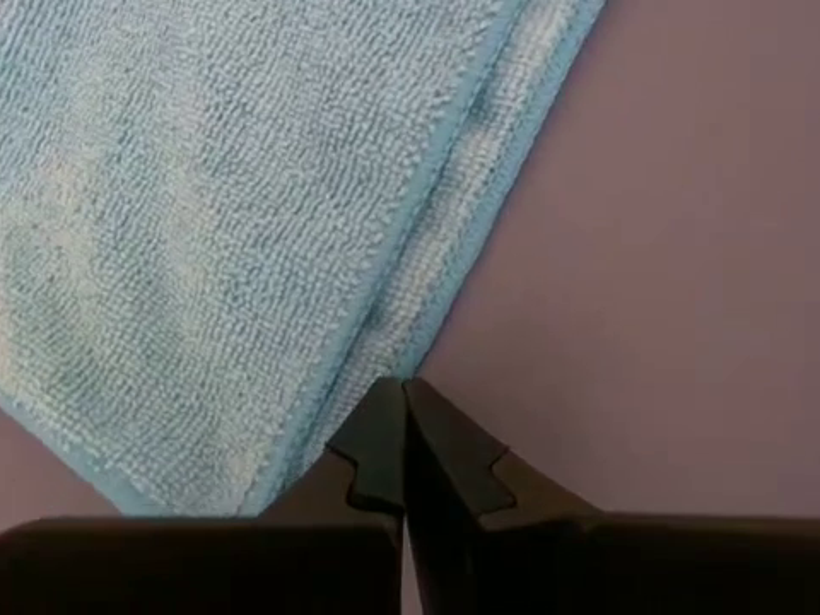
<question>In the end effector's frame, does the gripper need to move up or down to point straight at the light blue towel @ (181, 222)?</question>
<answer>up</answer>
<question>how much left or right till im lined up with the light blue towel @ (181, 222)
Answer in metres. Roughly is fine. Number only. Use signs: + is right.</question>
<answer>-0.05</answer>
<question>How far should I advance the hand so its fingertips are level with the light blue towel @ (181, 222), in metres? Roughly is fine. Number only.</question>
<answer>0.03</answer>
